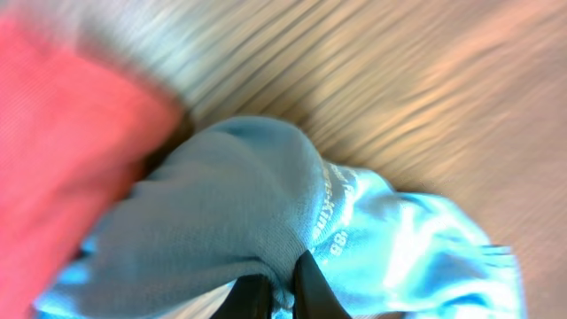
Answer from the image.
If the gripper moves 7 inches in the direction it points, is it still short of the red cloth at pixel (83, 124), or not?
no
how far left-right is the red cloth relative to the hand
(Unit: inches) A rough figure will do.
left: 4 inches
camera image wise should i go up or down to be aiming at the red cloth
up
